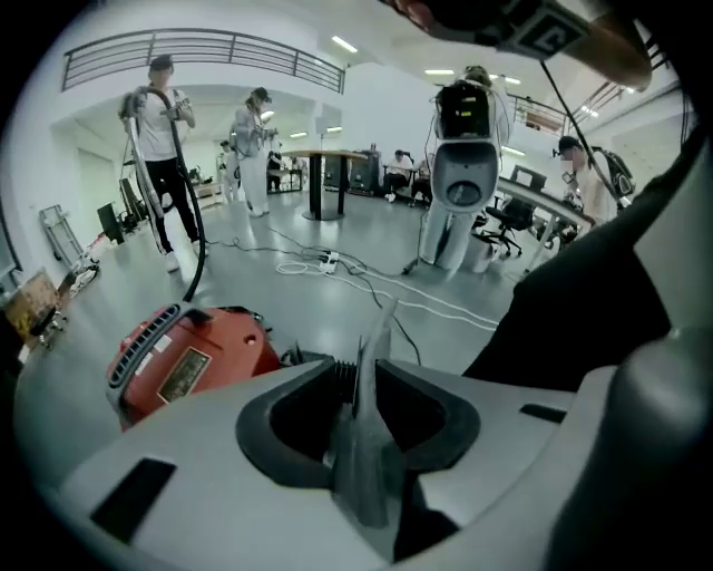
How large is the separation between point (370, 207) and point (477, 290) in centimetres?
218.6

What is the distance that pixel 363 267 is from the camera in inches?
44.16

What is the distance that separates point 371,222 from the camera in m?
1.981

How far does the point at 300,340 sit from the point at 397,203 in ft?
11.114

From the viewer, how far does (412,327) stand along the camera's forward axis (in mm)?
727

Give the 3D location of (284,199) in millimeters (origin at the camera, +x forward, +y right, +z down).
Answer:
(2988, -1437, -1619)

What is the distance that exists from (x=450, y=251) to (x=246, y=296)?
4.444ft

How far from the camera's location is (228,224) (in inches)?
67.55

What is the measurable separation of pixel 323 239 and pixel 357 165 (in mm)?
3008

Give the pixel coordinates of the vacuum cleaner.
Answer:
(189, 364)

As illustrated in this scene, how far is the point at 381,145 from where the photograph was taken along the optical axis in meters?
3.411

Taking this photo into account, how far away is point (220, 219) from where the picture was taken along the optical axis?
6.309 feet

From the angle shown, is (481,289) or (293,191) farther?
(293,191)

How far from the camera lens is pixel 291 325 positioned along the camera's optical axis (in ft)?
2.237

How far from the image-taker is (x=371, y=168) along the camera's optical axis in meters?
3.340

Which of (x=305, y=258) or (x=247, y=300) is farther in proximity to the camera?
(x=305, y=258)

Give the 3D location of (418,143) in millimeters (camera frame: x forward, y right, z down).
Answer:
(3059, 1385, -3121)

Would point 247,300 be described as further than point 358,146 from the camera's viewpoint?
No
